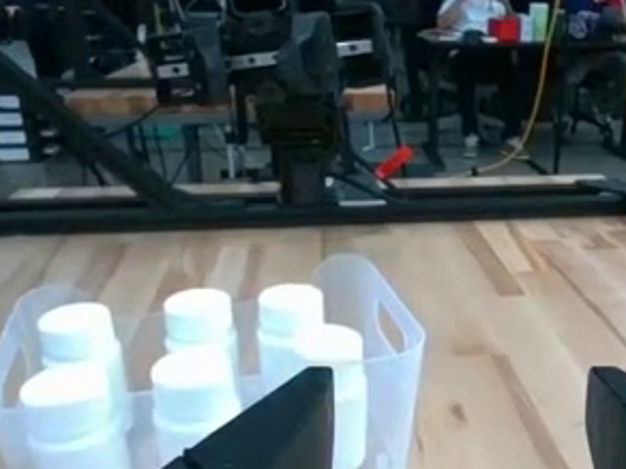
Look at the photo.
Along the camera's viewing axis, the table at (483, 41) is 377 centimeters out.
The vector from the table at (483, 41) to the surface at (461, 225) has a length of 328 centimeters.
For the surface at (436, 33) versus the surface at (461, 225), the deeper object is the surface at (436, 33).
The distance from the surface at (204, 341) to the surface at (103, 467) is 7 centimeters.
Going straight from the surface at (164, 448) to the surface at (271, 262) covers 37 centimeters.
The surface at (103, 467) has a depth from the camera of 30 centimeters.
